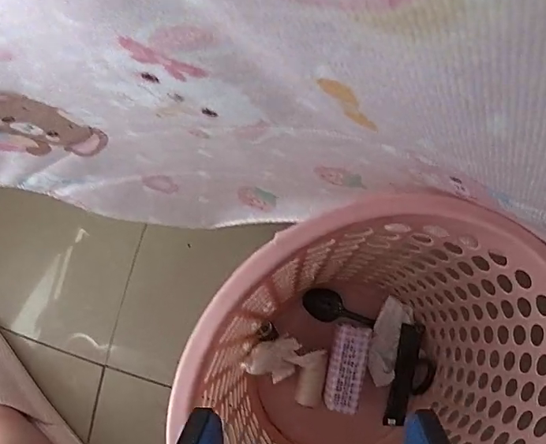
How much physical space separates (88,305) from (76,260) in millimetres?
44

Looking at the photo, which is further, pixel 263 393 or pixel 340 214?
pixel 263 393

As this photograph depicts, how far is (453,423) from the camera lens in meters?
0.36

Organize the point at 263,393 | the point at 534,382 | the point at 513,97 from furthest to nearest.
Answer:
the point at 263,393, the point at 534,382, the point at 513,97

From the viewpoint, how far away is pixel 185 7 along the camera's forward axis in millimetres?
98

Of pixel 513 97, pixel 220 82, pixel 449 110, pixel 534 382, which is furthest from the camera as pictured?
pixel 534 382

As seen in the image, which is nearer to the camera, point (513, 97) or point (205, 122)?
point (513, 97)

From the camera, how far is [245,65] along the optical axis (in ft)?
0.42

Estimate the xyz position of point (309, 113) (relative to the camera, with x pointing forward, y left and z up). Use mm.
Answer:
(160, -12, 37)

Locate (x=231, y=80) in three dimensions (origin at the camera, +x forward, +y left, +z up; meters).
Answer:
(0.144, 0.013, 0.043)

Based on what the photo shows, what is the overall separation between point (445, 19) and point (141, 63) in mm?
101

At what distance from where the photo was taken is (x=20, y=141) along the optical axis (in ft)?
0.72

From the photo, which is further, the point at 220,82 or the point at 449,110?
the point at 220,82

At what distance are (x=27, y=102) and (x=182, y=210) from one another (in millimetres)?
157

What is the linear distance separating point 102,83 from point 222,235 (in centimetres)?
27.8

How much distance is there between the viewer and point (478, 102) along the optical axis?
0.09 m

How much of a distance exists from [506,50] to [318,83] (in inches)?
2.39

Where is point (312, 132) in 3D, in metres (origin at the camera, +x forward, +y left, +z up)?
(0.189, -0.015, 0.035)

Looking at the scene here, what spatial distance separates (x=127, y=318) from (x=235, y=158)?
0.796ft

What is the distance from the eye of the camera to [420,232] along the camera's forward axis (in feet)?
0.85

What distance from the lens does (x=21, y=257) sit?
1.398 ft

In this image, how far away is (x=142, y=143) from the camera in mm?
242

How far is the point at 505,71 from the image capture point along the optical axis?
0.07 metres
